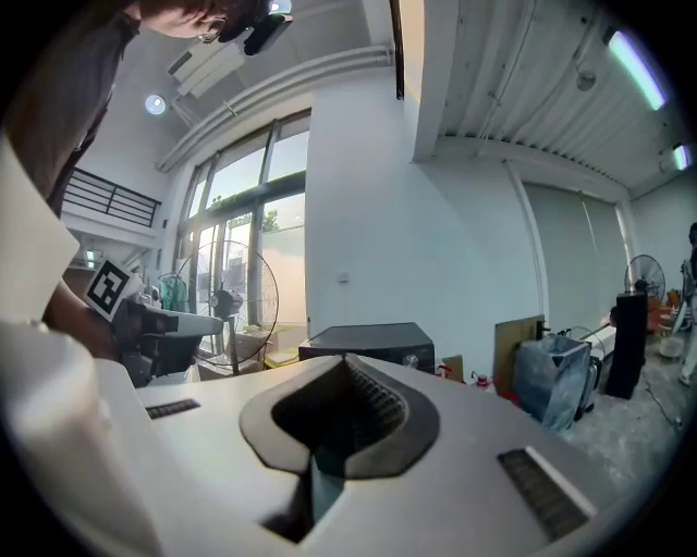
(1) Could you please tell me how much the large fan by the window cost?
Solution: Sorry, the photo can't show that.
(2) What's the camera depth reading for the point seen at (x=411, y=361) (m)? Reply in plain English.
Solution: The point seen at (x=411, y=361) sits about 0.60 metres away.
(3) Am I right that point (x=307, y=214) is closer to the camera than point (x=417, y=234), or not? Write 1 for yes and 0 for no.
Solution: 0
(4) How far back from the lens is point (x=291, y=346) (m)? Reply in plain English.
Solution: 1.75 metres or so.
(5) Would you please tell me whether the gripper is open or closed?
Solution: The gripper looks closed, with its finger tips meeting.
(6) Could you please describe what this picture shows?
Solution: A fisheye view from a gripper shows a bright room with white walls, tall windows, standing fans, a black box in front of the gripper, and a person partly visible at the left.
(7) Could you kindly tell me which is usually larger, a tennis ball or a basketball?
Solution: A basketball is larger than a tennis ball.
